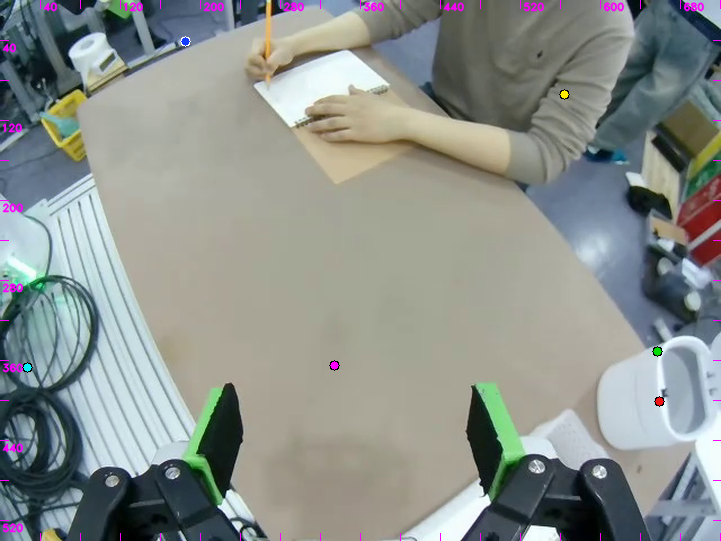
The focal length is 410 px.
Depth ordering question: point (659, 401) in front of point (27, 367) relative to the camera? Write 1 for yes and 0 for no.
1
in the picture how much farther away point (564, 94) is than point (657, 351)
Point (564, 94) is 16.7cm farther back.
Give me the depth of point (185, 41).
Estimated at 197.1cm.
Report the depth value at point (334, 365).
Roughly 50.1cm from the viewpoint.
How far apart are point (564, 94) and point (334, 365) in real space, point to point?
That's roughly 55.6cm.
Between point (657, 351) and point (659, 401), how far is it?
approx 6.5cm
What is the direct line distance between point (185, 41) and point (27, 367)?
Straight line: 213.9cm.
